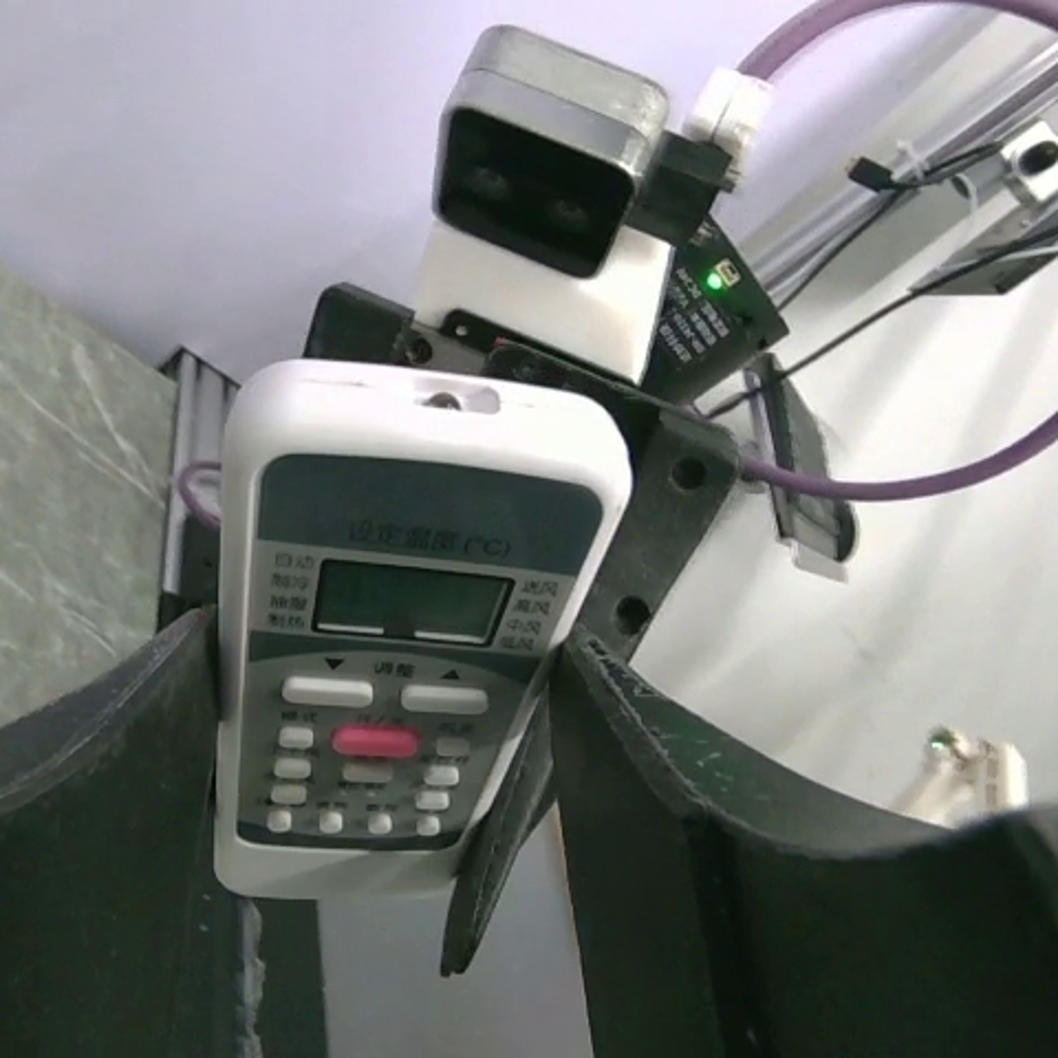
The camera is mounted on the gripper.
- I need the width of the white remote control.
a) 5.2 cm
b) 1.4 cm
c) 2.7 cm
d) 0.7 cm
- a)
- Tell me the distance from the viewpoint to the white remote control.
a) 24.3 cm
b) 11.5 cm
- b)
